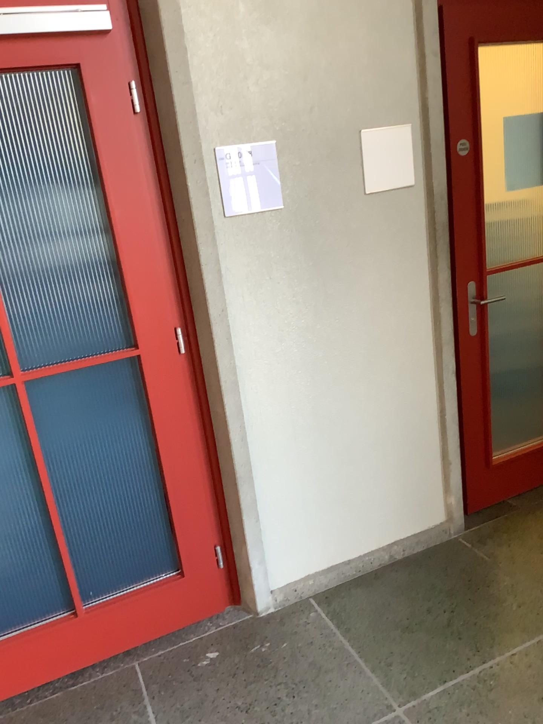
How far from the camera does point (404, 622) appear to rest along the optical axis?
2166mm

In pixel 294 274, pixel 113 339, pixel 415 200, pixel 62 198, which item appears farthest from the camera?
pixel 415 200

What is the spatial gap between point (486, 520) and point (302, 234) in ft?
5.16

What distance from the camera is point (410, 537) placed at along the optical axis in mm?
2578

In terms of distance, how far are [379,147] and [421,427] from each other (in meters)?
1.12

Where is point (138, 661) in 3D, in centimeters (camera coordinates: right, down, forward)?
(-47, 110, 215)

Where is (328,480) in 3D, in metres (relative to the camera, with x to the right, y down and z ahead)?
(0.23, 0.50, 2.36)

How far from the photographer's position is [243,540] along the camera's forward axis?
7.42ft

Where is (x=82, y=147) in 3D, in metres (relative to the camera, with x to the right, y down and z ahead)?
(-0.57, -0.63, 1.83)

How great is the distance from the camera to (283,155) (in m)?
2.02

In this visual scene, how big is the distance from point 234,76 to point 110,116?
410mm

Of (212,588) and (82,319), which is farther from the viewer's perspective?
(212,588)

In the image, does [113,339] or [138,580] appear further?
[138,580]

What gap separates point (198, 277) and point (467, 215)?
1165 mm

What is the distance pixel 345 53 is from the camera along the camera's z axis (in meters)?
2.03

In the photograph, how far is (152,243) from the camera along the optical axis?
6.49 feet

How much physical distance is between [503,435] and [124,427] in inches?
68.9

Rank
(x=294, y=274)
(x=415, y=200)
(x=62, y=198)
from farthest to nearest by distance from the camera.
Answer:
(x=415, y=200)
(x=294, y=274)
(x=62, y=198)

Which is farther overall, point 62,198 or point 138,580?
point 138,580

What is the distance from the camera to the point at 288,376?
7.20 ft

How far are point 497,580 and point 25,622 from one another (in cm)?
173

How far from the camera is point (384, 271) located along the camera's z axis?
2271 millimetres

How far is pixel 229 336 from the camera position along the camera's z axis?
2.06m
